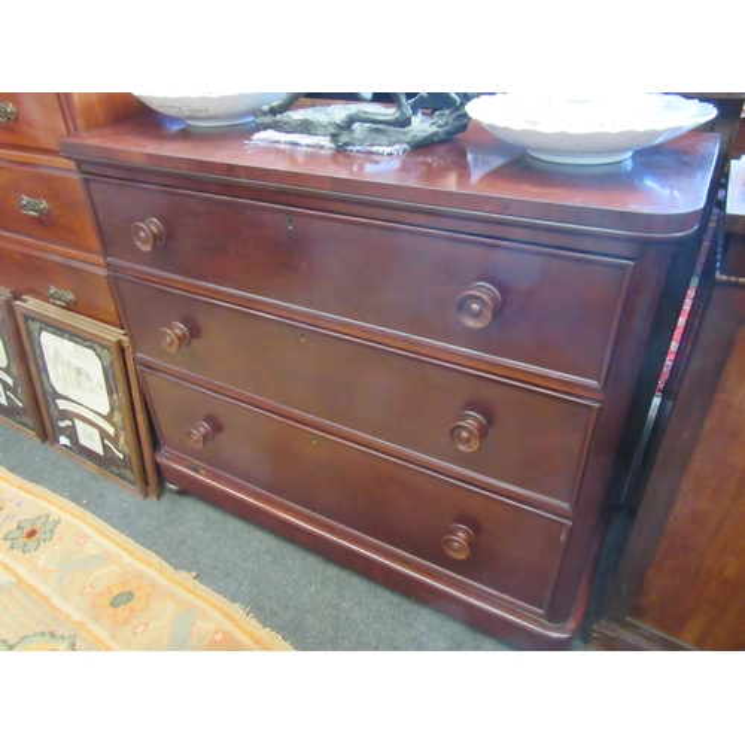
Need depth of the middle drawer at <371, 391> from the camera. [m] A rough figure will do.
1.44 metres, roughly.

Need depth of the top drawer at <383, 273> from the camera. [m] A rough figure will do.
1.29 metres, roughly.

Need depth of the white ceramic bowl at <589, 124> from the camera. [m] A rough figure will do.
1.17 metres, roughly.

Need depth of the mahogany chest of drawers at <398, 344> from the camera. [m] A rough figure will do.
1.35 metres, roughly.

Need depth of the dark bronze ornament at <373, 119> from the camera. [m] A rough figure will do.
1.37 metres, roughly.

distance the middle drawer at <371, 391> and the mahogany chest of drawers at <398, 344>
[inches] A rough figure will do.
Estimated: 5 inches.

